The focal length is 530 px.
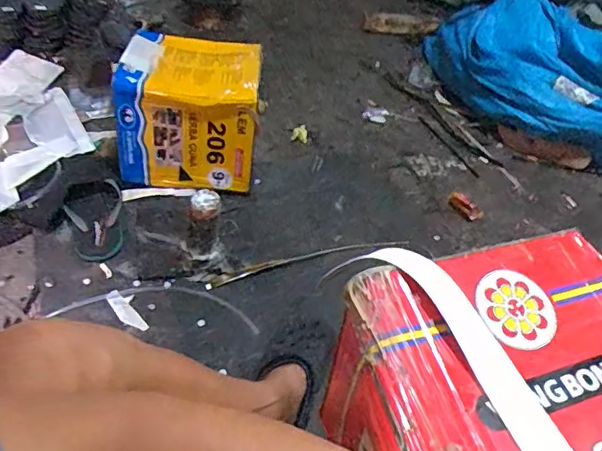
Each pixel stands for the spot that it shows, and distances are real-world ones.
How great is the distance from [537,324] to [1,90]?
1199 millimetres

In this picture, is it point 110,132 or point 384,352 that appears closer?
point 384,352

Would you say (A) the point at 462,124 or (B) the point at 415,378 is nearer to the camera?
(B) the point at 415,378

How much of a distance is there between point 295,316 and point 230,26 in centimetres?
128.7

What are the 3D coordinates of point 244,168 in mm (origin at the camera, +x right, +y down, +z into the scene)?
(-111, -113, 1045)

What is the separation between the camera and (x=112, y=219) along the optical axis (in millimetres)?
969

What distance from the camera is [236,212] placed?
99.8 centimetres

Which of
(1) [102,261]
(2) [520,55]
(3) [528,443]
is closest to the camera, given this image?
(3) [528,443]

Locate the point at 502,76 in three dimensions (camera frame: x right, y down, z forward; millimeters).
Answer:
(493, -365, 1290)

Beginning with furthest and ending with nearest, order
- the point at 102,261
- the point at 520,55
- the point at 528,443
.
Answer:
the point at 520,55 > the point at 102,261 > the point at 528,443

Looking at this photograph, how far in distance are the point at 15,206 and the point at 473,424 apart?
0.87 m

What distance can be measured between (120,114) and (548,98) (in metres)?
0.91

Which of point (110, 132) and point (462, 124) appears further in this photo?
point (462, 124)

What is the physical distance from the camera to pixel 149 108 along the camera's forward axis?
36.24 inches

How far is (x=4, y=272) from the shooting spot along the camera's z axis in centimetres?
87.9

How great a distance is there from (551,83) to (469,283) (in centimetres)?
94.3

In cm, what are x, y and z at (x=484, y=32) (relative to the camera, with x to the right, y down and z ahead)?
(46.5, -48.8, 133.5)

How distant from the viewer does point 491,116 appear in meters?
1.30

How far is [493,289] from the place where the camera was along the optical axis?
0.42 meters

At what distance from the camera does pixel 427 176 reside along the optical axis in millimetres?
1247

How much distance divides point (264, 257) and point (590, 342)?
0.64 m

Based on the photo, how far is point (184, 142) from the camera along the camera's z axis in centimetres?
98.2

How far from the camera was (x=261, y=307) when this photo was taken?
0.91 meters
